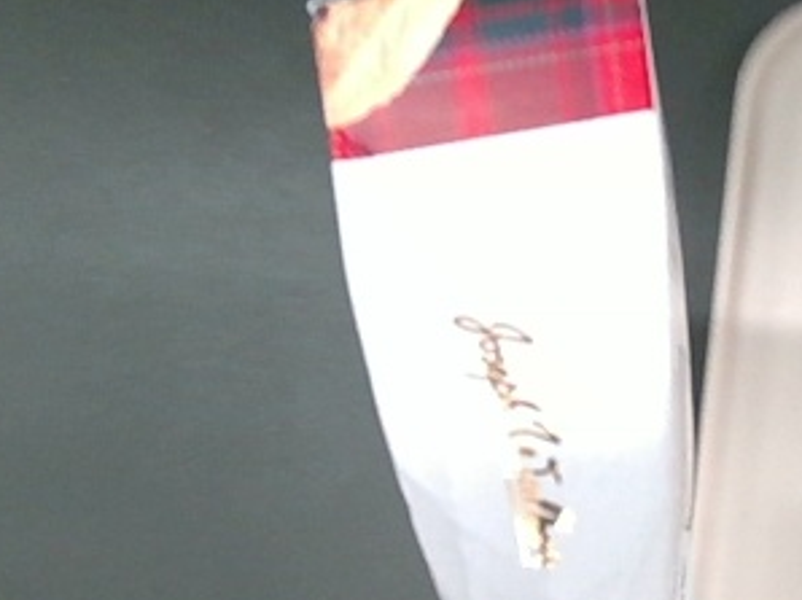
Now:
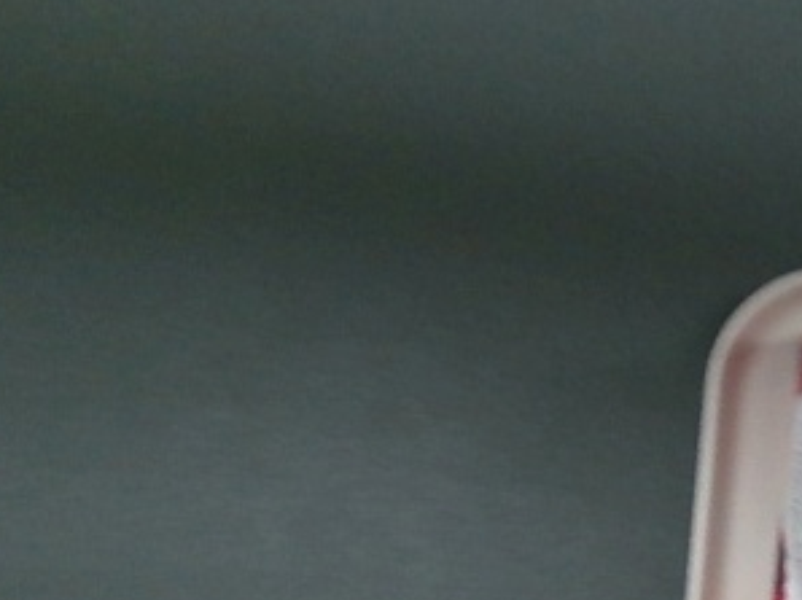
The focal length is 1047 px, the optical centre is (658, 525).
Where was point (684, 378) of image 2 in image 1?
[725, 96]
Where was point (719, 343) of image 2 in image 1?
[756, 66]
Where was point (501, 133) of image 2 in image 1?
out of view
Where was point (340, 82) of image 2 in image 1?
out of view
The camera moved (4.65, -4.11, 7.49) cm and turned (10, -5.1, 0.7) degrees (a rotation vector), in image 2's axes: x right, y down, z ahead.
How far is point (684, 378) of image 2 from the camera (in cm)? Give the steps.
Same point in image 1: (725, 96)
Lens distortion: small
With the camera's turn undone = (725, 96) rotated by (-10, 5.1, -0.7) degrees = (810, 293)
Parallax in x = 810 - 684 = 126 px
Pixels from centre = 810 - 658 = 152 px
Depth = (focal length * move right - pixels from centre * move ahead) / parallax = (1047 * 4.65 - 152 * 7.49) / 126 = (4868.55 - 1138.48) / 126 = 3730.07 / 126 = 29.6 cm
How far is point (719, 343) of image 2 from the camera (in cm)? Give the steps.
Same point in image 1: (756, 66)
Lens distortion: small
With the camera's turn undone = (756, 66) rotated by (-10, 5.1, -0.7) degrees = (838, 265)
Parallax in x = 838 - 719 = 119 px
Pixels from centre = 838 - 658 = 180 px
Depth = (focal length * move right - pixels from centre * move ahead) / parallax = (1047 * 4.65 - 180 * 7.49) / 119 = (4868.55 - 1348.2) / 119 = 3520.35 / 119 = 29.6 cm
